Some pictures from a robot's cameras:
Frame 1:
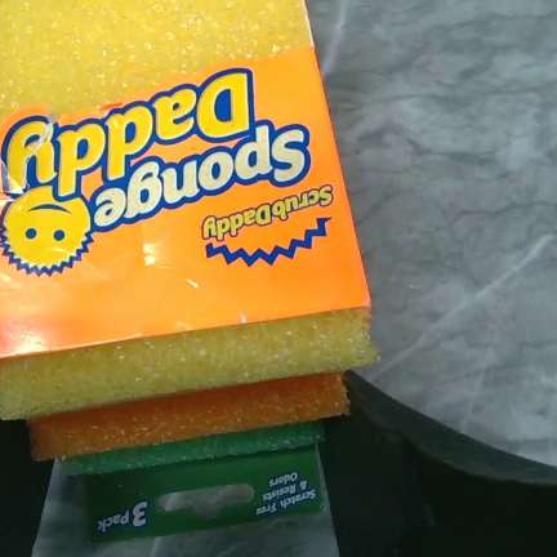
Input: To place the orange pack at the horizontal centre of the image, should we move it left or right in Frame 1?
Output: right
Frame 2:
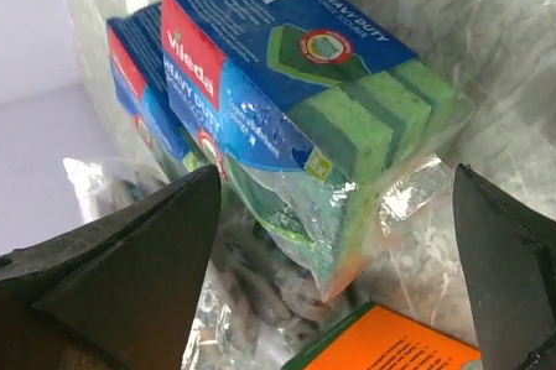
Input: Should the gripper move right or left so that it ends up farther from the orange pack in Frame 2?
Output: left
